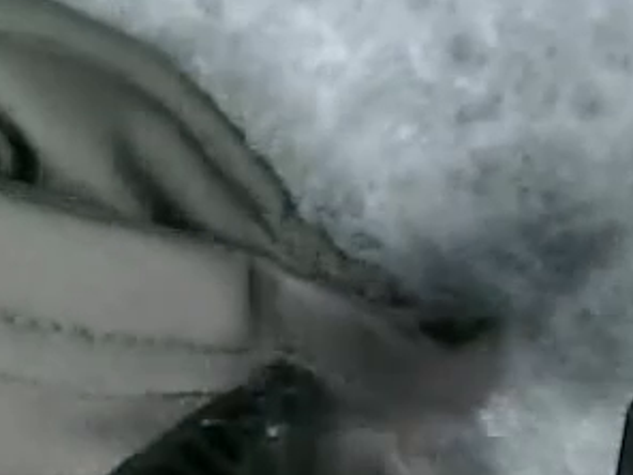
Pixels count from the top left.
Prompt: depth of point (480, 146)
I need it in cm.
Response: 10.6 cm, roughly.

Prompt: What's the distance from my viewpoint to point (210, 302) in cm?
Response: 11.6 cm, roughly.

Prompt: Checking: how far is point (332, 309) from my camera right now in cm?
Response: Approximately 11.7 cm.

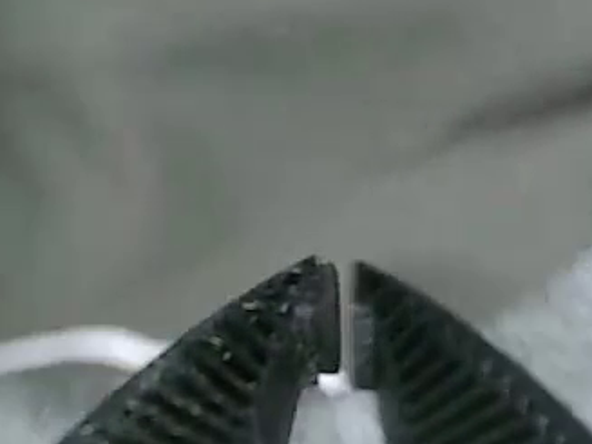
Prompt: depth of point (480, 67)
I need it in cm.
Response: 16.4 cm, roughly.

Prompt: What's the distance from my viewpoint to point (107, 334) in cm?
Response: 17.8 cm, roughly.

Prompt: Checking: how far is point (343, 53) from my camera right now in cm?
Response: Approximately 16.7 cm.

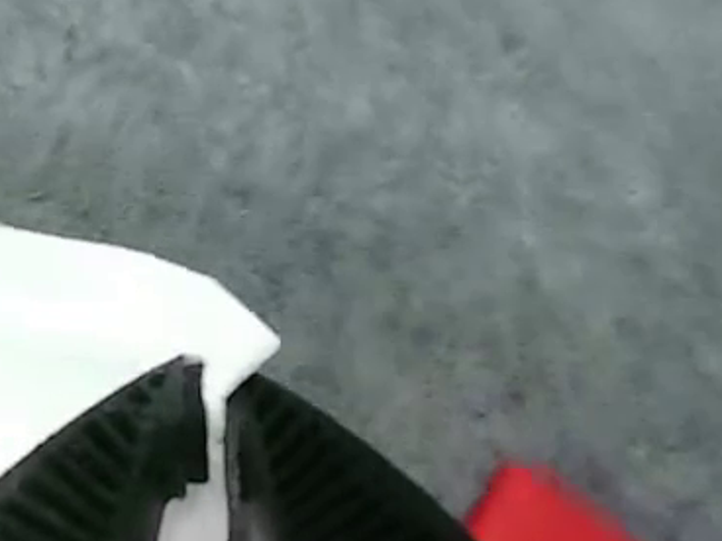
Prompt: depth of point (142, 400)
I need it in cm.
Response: 11.9 cm, roughly.

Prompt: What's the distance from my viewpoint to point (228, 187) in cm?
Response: 18.0 cm, roughly.

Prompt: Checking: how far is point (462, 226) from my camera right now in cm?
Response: Approximately 19.2 cm.

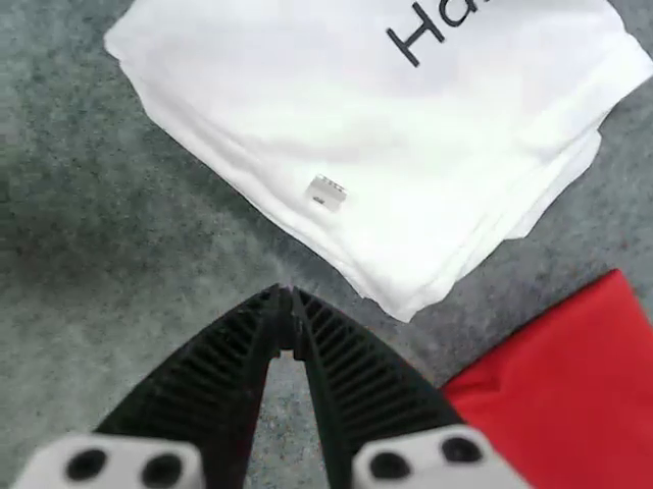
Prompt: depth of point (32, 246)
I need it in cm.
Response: 20.6 cm, roughly.

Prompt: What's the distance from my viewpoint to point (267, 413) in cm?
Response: 23.8 cm, roughly.

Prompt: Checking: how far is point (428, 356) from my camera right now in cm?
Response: Approximately 23.7 cm.

